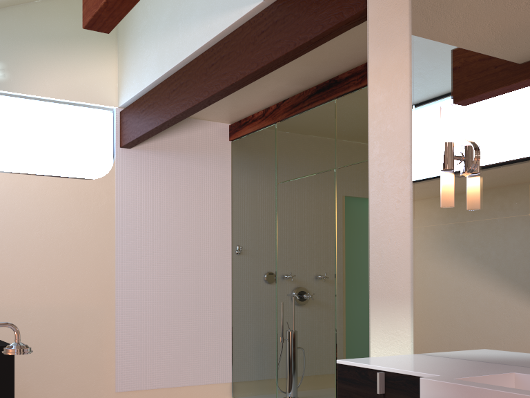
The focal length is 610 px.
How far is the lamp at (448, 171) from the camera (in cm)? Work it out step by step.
Edges: (468, 141), (468, 210)
Real span: about 22.5 cm
Apparent span = 210 - 141 = 69 px
Depth = focal length * real span / apparent span = 610 * 22.5 / 69 = 198.9 cm
